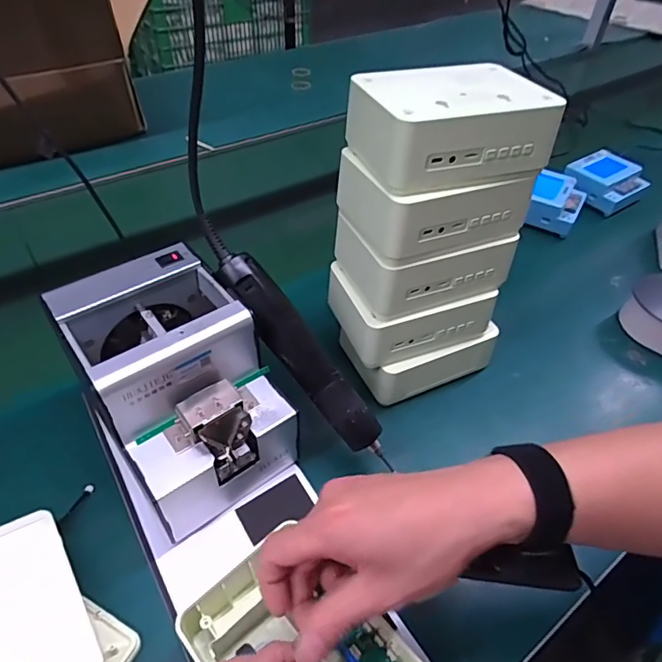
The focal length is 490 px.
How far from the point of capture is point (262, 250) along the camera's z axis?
0.71 metres

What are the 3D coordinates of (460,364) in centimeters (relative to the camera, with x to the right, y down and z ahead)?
(13.5, 3.4, 51.0)

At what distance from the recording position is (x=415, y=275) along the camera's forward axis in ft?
1.35

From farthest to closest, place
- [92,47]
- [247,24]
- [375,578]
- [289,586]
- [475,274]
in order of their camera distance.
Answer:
[247,24]
[92,47]
[475,274]
[289,586]
[375,578]

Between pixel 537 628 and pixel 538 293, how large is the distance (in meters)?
0.45

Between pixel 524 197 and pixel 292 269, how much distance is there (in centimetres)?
30.9

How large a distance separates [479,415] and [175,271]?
32.1 centimetres

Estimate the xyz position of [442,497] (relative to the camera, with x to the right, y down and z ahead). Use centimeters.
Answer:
(6.2, 9.3, 27.3)

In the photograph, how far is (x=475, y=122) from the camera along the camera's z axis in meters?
0.35

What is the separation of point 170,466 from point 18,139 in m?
0.71

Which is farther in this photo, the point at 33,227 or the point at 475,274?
the point at 33,227

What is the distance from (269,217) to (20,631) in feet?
2.02

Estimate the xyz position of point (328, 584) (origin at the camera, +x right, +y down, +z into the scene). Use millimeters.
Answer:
(-2, 160, 311)

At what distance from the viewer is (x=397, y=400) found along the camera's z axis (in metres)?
0.49

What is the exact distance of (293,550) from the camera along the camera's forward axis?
276 mm

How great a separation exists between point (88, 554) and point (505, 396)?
1.352ft

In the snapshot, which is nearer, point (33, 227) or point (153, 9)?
point (33, 227)

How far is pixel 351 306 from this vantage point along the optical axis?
1.490 feet

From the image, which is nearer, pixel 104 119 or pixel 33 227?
pixel 33 227

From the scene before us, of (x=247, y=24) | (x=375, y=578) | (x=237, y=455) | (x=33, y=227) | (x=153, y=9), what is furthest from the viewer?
(x=247, y=24)

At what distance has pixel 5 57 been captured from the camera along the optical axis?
780 millimetres

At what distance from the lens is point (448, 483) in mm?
278

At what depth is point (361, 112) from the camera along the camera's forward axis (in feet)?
1.24
